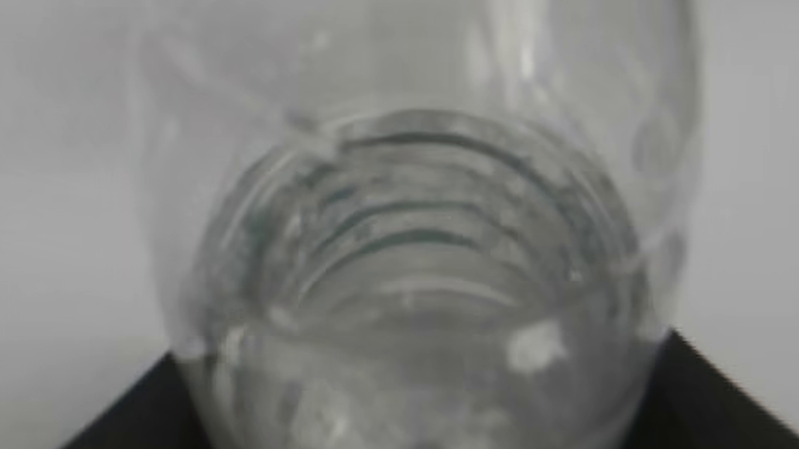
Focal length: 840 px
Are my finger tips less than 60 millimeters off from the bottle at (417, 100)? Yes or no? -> No
